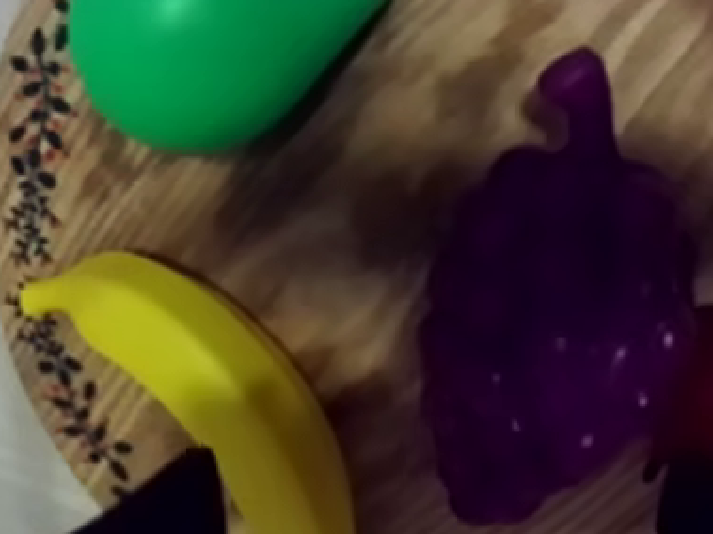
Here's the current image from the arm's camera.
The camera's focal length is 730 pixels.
Which is at a greater distance from the camera, the spot at (537, 523) or the spot at (6, 405)? Answer in a sentence. Answer: Of the spot at (537, 523) and the spot at (6, 405), the more distant from the viewpoint is the spot at (6, 405).
Say the depth of the spot at (87, 416). Answer in a sentence. Answer: The spot at (87, 416) is at a depth of 255 millimeters.
How far off is the spot at (380, 6) from whoever took this picture? Answer in a sentence. Answer: The spot at (380, 6) has a depth from the camera of 204 millimeters.
How far away from the viewer does the spot at (708, 222) sit? Answer in a sentence. Answer: From the lens, the spot at (708, 222) is about 194 millimeters away.
